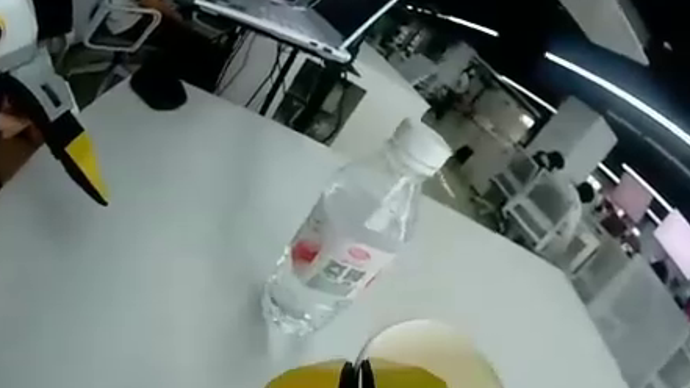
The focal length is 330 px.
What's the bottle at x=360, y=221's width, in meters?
Approximately 0.054 m
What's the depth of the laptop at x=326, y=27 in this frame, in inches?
Approximately 21.2 in
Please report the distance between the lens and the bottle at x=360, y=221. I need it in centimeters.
Approximately 18.1 cm
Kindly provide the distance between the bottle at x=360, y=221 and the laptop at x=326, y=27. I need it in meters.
Approximately 0.499 m
